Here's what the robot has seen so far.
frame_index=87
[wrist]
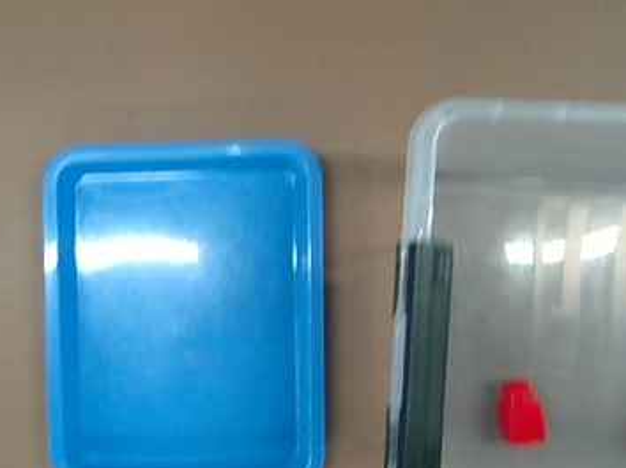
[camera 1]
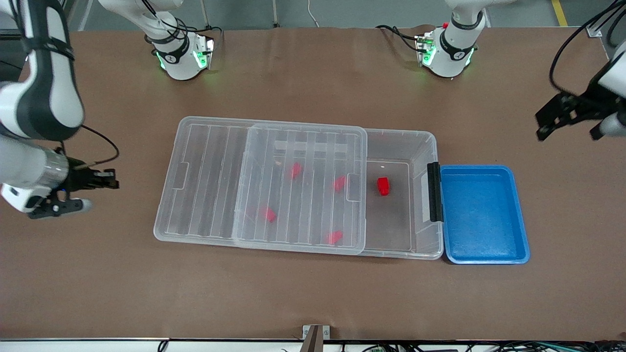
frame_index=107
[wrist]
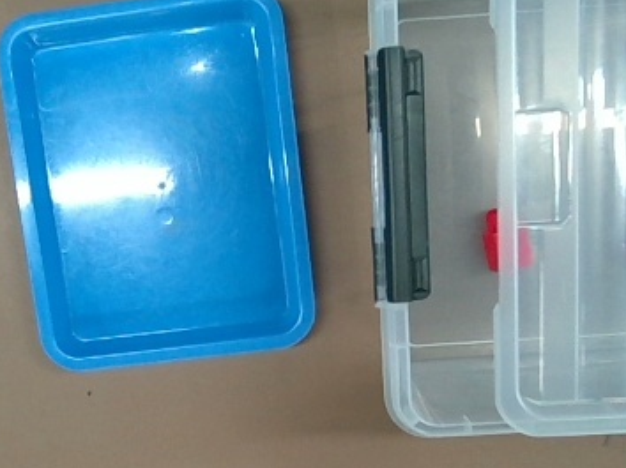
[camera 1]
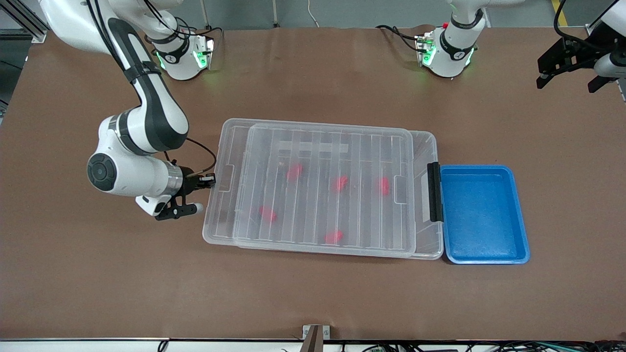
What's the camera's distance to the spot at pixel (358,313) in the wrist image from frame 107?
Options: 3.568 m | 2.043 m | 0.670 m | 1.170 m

0.670 m

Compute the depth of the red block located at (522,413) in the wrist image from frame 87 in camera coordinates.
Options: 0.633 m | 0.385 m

0.633 m

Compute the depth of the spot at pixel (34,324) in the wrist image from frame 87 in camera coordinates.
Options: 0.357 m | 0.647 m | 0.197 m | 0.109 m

0.647 m

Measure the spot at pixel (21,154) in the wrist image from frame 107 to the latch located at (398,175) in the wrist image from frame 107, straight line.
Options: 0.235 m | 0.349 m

0.349 m

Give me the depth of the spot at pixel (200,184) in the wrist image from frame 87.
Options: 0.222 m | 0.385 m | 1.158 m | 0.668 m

0.668 m

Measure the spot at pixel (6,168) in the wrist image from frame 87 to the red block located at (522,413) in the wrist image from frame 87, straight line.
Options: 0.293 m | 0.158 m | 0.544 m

0.544 m

